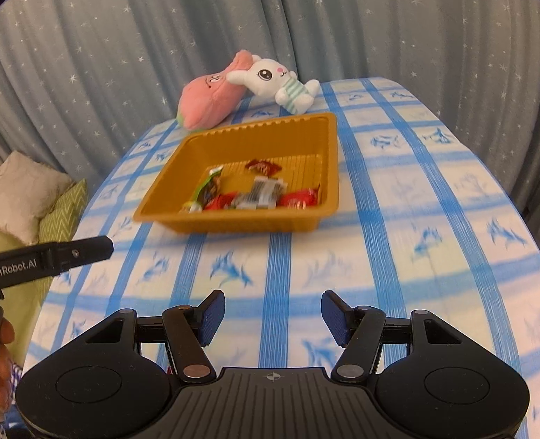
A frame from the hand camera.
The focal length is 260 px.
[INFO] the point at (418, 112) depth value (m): 0.464
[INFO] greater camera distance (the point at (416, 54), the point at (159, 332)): point at (416, 54)
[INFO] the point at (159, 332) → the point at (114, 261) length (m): 0.369
